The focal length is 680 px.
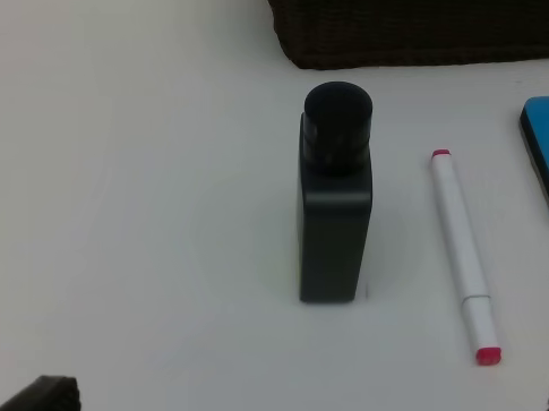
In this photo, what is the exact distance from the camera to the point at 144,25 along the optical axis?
1.858ft

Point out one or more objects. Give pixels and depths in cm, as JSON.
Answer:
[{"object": "dark green pump bottle", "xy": [334, 224], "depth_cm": 33.9}]

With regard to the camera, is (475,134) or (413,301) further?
(475,134)

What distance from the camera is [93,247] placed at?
1.428 feet

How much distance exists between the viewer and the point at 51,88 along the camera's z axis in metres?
0.521

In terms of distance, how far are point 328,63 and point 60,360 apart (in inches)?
11.35

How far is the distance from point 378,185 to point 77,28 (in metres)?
0.278

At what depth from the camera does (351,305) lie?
16.19 inches

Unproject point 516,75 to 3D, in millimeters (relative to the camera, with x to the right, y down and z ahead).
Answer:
(187, -101, 532)

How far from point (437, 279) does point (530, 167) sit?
12.0cm

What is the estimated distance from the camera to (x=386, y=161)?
48.0 cm

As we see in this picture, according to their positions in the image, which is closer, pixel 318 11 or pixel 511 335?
pixel 511 335

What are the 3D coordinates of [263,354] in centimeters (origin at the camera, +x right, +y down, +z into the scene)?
(-0.6, 8.6, 39.1)

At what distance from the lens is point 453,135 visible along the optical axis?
0.495 metres

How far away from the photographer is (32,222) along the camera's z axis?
44.6 cm

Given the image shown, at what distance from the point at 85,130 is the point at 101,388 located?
7.75 inches

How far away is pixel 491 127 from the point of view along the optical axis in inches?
19.67

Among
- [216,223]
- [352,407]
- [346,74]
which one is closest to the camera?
[352,407]
